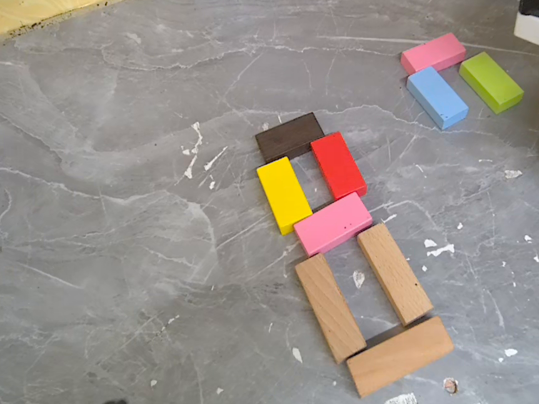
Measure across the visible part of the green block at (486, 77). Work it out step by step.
True size ~ 6.2 cm
Endpoints: (468, 58), (512, 105)
Size in pixels = sqrt((512 - 468)**2 + (105 - 58)**2) = 64 px
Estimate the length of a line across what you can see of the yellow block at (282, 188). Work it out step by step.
True size ~ 5.8 cm
Endpoints: (272, 162), (296, 223)
Size in pixels = sqrt((296 - 272)**2 + (223 - 162)**2) = 66 px
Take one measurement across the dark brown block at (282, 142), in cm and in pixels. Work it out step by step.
True size ~ 6.0 cm
Endpoints: (260, 152), (320, 127)
Size in pixels = sqrt((320 - 260)**2 + (152 - 127)**2) = 65 px
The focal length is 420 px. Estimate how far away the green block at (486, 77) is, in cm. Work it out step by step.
Depth = focal length * true size / size in pixels = 420 * 6.2 / 64 = 40.7 cm
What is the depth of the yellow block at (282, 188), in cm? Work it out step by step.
Depth = focal length * true size / size in pixels = 420 * 5.8 / 66 = 36.9 cm
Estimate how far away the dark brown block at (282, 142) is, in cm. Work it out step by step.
Depth = focal length * true size / size in pixels = 420 * 6.0 / 65 = 38.8 cm
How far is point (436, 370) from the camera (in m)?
0.303
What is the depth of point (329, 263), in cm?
34.4
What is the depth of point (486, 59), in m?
0.423
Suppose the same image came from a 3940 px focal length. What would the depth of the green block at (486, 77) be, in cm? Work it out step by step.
Depth = focal length * true size / size in pixels = 3940 * 6.2 / 64 = 381.7 cm
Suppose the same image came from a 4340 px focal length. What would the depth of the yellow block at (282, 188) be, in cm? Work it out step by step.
Depth = focal length * true size / size in pixels = 4340 * 5.8 / 66 = 381.4 cm
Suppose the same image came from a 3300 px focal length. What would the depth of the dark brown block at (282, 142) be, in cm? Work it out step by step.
Depth = focal length * true size / size in pixels = 3300 * 6.0 / 65 = 304.6 cm
